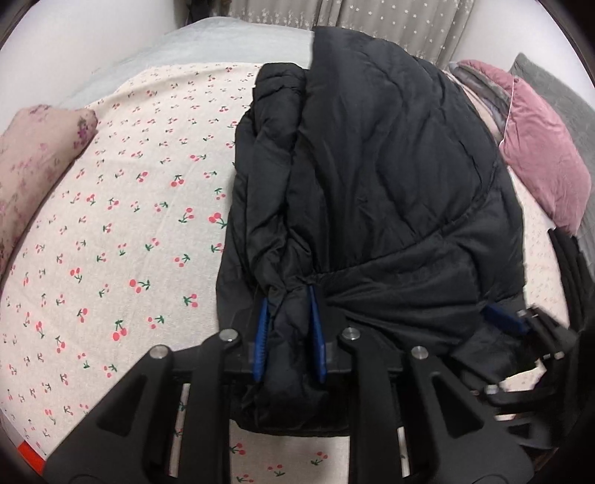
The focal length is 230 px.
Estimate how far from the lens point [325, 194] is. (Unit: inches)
5.0 inches
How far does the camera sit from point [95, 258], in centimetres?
14.9 centimetres
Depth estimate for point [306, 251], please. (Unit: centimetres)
12.8 centimetres
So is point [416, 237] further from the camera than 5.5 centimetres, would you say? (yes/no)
Yes
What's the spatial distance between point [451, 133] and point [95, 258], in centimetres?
30.6 centimetres
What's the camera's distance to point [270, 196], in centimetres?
13.2 centimetres
